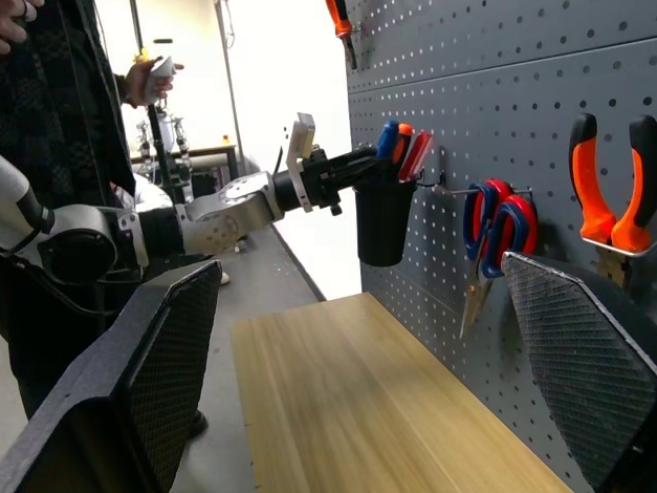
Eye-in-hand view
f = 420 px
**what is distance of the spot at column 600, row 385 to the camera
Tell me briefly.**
Measured from the camera, the spot at column 600, row 385 is 6.9 centimeters away.

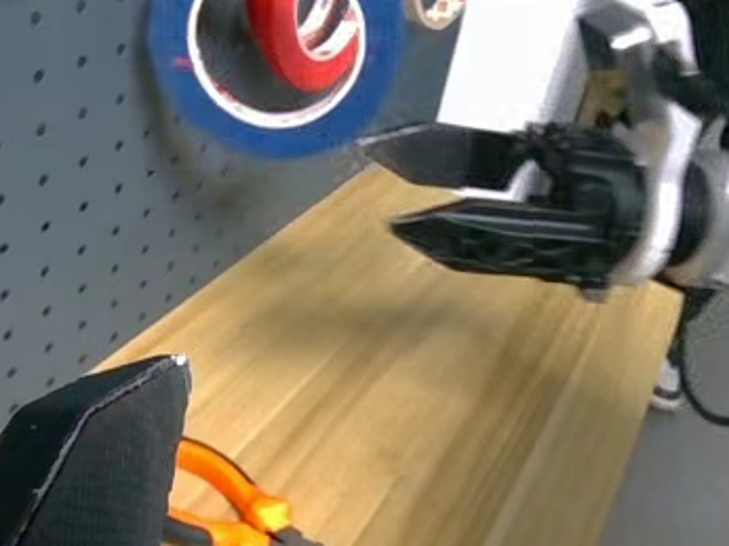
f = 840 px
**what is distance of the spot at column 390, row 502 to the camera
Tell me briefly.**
Measured from the camera, the spot at column 390, row 502 is 41.6 centimeters away.

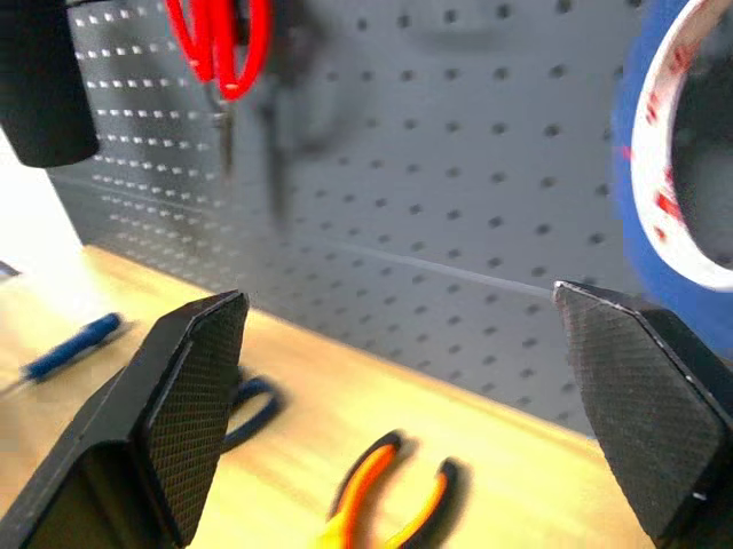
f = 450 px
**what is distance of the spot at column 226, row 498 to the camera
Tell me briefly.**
Measured from the camera, the spot at column 226, row 498 is 26.3 centimeters away.

